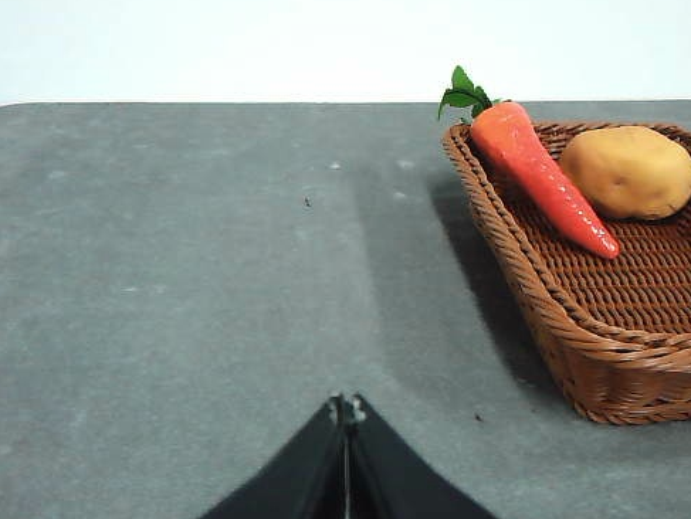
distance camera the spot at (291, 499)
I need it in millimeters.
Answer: About 86mm from the camera.
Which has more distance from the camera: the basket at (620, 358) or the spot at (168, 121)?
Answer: The spot at (168, 121) sits farther back.
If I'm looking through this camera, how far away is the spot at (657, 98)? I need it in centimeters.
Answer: The spot at (657, 98) sits about 79.4cm away.
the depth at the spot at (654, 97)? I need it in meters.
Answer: Maybe 0.794m.
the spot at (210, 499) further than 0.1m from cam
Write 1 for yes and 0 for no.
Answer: 1
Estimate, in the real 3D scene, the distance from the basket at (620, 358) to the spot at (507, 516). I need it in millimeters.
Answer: Just about 77mm.
